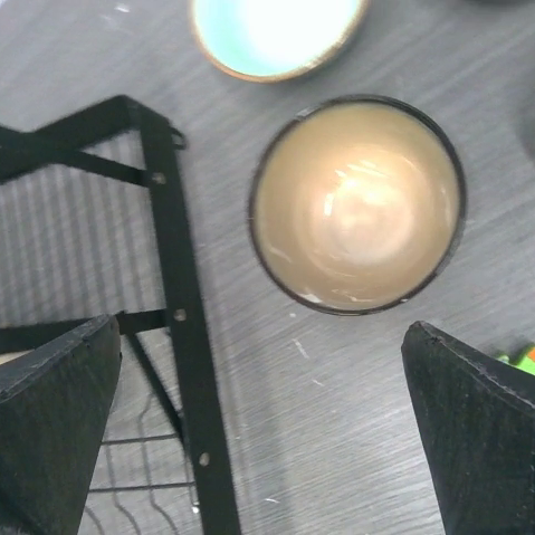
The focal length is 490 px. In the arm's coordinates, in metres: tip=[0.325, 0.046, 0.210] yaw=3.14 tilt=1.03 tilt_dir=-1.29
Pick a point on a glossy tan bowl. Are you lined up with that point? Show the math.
Glossy tan bowl: at (360, 194)
Spot straight below the gripper: (383, 324)
Error right in the picture ≈ -0.009 m
Error up in the picture ≈ 0.085 m
Picture right, in the arm's axes = (cos(yaw), sin(yaw)) = (cos(3.14), sin(3.14)) = (-1.000, 0.002)
Picture up, in the arm's axes = (-sin(yaw), cos(yaw)) = (-0.002, -1.000)
Move = error right * picture right + error up * picture up = -0.009 * (-1.000, 0.002) + 0.085 * (-0.002, -1.000) = (0.009, -0.085) m
New position = tip + move = (0.325, 0.046) + (0.009, -0.085) = (0.334, -0.039) m
Length of the move = sqrt(0.009^2 + (-0.085)^2) = 0.085 m
Lined up (within 0.02 m)? 0.085 >= 0.02, so no
